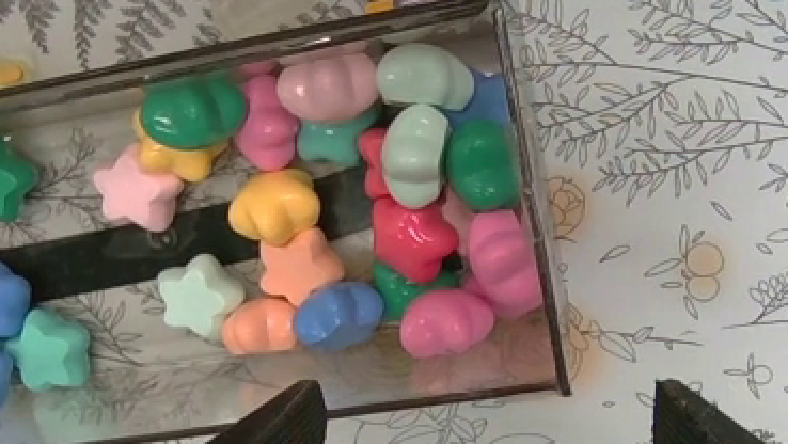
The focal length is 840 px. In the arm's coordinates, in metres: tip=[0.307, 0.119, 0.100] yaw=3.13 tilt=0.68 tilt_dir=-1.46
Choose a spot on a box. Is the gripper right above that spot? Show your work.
Box: at (163, 383)
Where the gripper would land: (513, 320)
Error right in the image ≈ -0.106 m
Error up in the image ≈ -0.028 m
Image right, in the arm's axes = (cos(yaw), sin(yaw)) = (cos(3.13), sin(3.13)) = (-1.000, 0.012)
Image up, in the arm's axes = (-sin(yaw), cos(yaw)) = (-0.012, -1.000)
Move = error right × image right + error up × image up = -0.106 × (-1.000, 0.012) + (-0.028) × (-0.012, -1.000) = (0.106, 0.027) m
New position = tip + move = (0.307, 0.119) + (0.106, 0.027) = (0.413, 0.146) m
Distance to move = √(0.106² + 0.027²) = 0.109 m
Lined up (within 0.02 m)? 0.109 ≥ 0.02, so no
